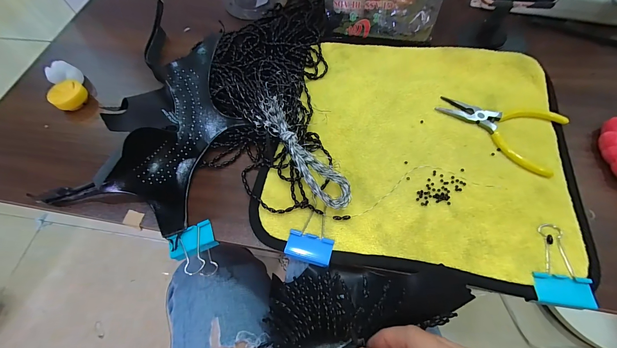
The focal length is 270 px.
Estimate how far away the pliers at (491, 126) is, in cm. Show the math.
Edge pixels: (440, 97), (552, 175)
Physical size across the line of sight ≈ 13.9 cm
Apparent size = √((552 - 440)² + (175 - 97)²) = 136 px
Depth = focal length × physical size / apparent size = 270 × 13.9 / 136 = 27.6 cm
